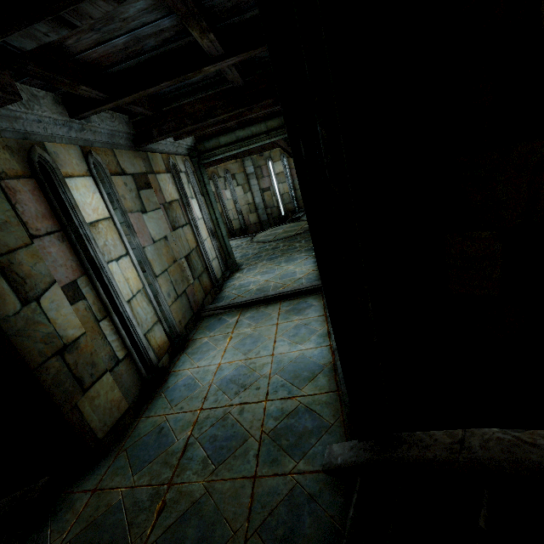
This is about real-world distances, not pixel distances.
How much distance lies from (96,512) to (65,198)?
365 cm

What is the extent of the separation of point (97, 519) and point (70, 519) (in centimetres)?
34

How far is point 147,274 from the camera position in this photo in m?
4.94

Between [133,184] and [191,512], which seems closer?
[191,512]

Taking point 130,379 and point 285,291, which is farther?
point 285,291

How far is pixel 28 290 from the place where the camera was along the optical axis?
2949 mm

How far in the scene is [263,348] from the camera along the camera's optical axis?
4.67 meters

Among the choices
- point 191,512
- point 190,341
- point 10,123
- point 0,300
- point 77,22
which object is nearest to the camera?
point 77,22

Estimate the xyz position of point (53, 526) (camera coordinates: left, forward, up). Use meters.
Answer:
(2.22, 2.77, -2.59)

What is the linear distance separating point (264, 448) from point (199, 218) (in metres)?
6.26

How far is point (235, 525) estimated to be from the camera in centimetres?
234

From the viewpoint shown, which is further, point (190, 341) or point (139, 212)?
point (190, 341)

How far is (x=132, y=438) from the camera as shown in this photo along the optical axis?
359 cm

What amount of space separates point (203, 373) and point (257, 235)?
417 inches

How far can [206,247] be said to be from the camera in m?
7.85

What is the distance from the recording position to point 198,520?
246cm

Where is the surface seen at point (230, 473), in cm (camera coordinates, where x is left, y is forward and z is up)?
(42, 278, -206)

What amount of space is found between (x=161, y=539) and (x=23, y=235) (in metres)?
3.33

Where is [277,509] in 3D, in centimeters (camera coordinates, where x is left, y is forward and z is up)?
(-5, 237, -207)

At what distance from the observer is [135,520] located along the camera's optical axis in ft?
8.55

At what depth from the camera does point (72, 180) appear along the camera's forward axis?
3781 mm

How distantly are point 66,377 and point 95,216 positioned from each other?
225cm

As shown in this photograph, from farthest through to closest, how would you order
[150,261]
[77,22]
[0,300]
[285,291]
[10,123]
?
[285,291] → [150,261] → [10,123] → [0,300] → [77,22]
